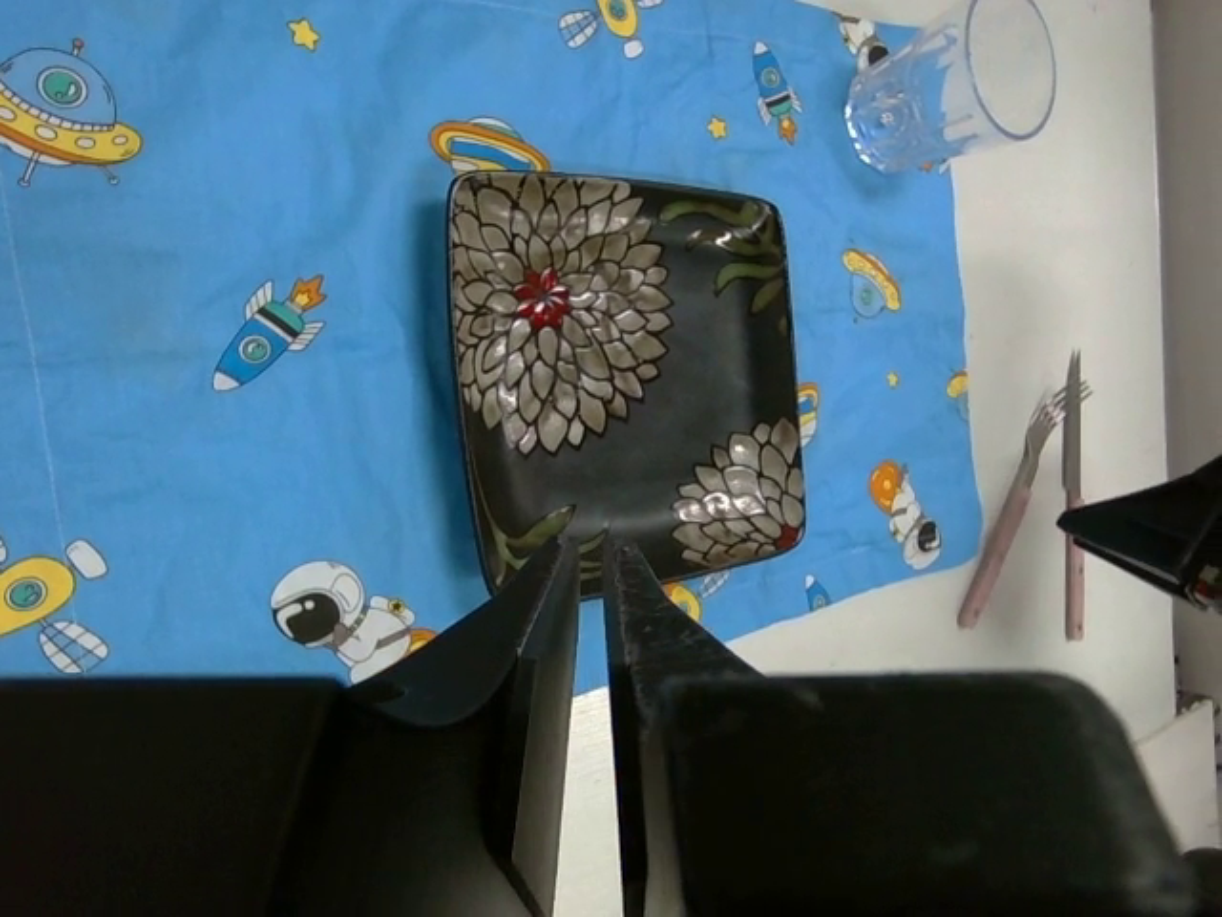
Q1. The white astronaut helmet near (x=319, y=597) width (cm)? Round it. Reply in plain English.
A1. The white astronaut helmet near (x=319, y=597): about 4 cm.

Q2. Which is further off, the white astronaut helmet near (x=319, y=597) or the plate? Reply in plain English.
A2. The plate is further away.

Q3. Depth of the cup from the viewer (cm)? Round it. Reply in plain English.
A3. Somewhere near 39 cm.

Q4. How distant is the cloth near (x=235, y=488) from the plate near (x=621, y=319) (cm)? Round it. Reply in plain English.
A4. I'd say 19 cm.

